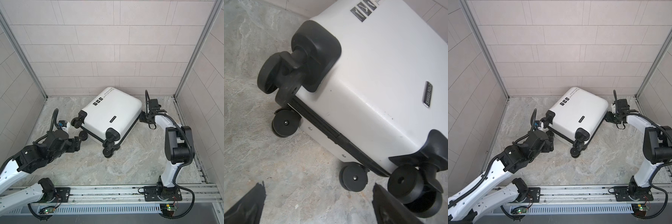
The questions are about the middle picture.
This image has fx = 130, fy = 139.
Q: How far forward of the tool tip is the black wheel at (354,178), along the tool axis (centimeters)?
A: Approx. 15.3 cm.
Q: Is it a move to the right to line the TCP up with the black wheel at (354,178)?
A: yes
